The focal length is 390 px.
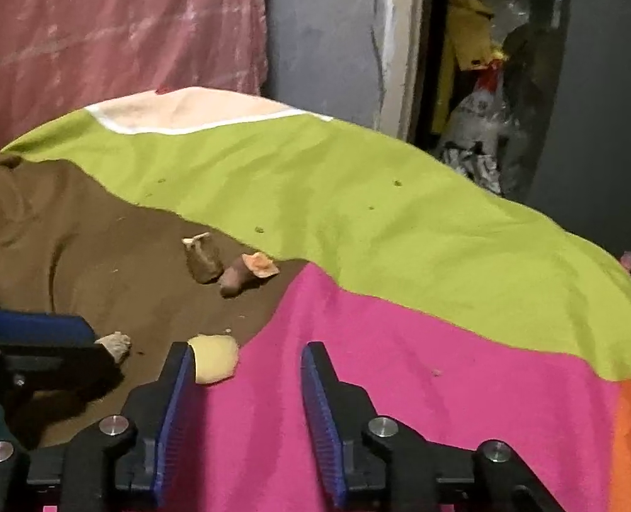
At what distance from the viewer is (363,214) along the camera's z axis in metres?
0.229

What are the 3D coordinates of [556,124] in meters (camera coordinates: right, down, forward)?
(0.633, -0.323, 0.809)

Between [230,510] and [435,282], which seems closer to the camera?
[230,510]

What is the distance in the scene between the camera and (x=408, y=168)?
28.3cm

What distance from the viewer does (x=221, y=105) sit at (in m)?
0.321

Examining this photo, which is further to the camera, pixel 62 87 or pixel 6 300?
pixel 62 87

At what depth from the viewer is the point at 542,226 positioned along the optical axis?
22.0 centimetres

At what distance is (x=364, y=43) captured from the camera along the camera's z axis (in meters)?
0.598

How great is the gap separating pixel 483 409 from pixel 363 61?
63.0cm

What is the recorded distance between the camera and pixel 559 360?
138 millimetres

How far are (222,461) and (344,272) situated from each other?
0.108m

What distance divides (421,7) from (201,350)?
0.672 metres

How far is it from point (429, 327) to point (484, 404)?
0.043 metres

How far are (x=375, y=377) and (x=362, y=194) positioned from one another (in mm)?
137

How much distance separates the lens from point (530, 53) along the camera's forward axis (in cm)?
103.6

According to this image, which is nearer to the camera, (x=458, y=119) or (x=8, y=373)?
(x=8, y=373)

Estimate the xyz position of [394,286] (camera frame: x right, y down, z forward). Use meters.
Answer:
(0.038, 0.014, 0.182)

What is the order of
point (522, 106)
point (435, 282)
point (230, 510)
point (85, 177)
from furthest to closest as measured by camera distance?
1. point (522, 106)
2. point (85, 177)
3. point (435, 282)
4. point (230, 510)

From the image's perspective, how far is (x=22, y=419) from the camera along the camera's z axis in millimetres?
101

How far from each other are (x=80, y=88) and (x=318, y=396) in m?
0.391

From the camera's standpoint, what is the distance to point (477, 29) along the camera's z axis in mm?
1232

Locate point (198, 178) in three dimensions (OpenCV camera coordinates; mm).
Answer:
(-80, -54, 253)

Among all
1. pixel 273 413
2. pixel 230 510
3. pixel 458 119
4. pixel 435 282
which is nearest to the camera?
pixel 230 510
